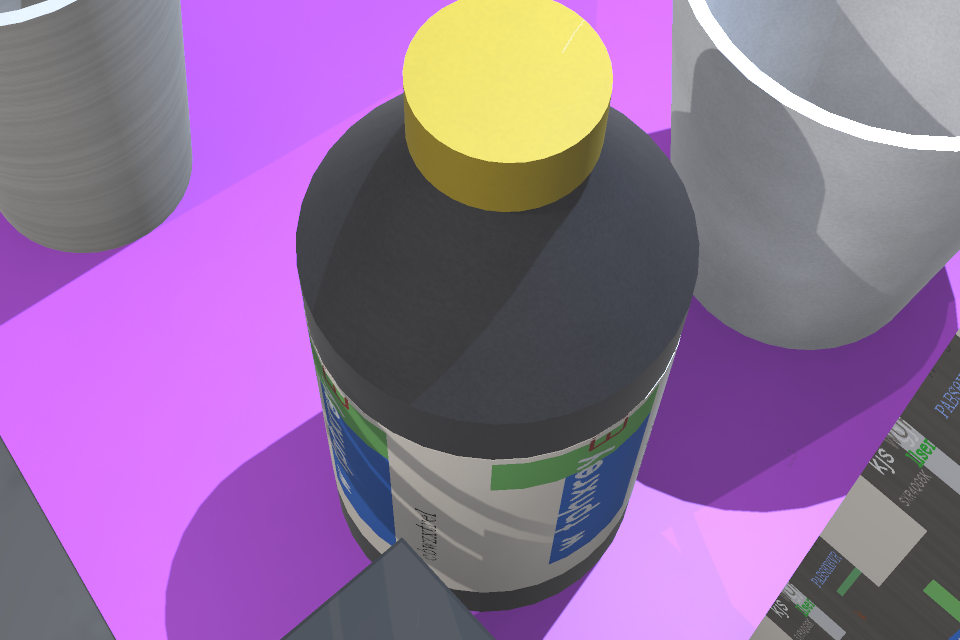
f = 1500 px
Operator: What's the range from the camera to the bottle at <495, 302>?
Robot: 9.0 in
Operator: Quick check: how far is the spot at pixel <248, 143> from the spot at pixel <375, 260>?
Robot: 6.5 in
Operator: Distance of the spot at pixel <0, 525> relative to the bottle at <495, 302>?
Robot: 6.5 in
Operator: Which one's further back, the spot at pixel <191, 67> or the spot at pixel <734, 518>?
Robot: The spot at pixel <191, 67>
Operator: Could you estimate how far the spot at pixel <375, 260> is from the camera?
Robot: 9.3 in
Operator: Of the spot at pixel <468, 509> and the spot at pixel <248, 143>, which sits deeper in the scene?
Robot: The spot at pixel <248, 143>
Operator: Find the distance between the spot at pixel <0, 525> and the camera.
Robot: 13.5 in
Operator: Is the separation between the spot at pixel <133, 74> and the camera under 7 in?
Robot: Nope
